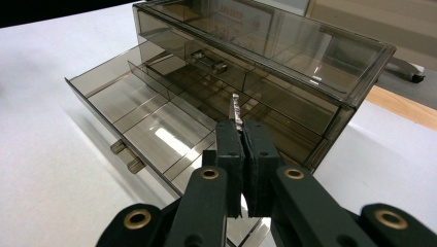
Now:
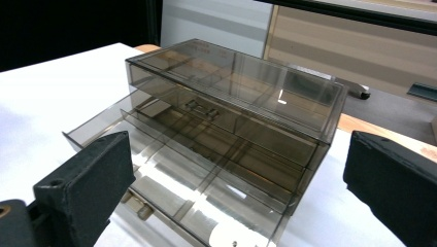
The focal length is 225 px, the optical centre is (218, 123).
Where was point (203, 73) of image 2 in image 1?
[217, 23]
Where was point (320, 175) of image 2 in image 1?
[343, 153]
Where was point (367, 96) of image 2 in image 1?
[420, 79]
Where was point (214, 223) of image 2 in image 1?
hidden
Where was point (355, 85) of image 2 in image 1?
[406, 65]
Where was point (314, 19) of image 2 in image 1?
out of view
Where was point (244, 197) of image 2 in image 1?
hidden
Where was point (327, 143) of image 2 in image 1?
[352, 106]
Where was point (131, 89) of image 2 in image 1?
[140, 40]
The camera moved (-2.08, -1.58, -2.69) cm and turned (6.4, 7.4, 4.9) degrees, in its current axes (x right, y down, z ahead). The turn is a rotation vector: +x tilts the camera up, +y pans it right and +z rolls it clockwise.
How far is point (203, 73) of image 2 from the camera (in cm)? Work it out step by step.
Match in image 1: (217, 23)
Lens distortion: small
Corrected for the turn = (217, 23) rotated by (-6.4, -7.4, -4.9) degrees = (181, 53)
Parallax in x = 181 - 203 = -22 px
Pixels from centre = 181 - 218 = -37 px
Depth = (focal length × move right - pixels from centre × move ahead) / parallax = (225 × (-2.08) - (-37) × (-2.69)) / (-22) = (-468 - 99.53) / (-22) = -567.53 / (-22) = 25.8 cm
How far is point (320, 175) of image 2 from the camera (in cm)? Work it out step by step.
Match in image 1: (343, 153)
Lens distortion: small
Corrected for the turn = (343, 153) rotated by (-6.4, -7.4, -4.9) degrees = (312, 167)
Parallax in x = 312 - 320 = -8 px, too small to triangulate
Depth ≈ 28.4 cm
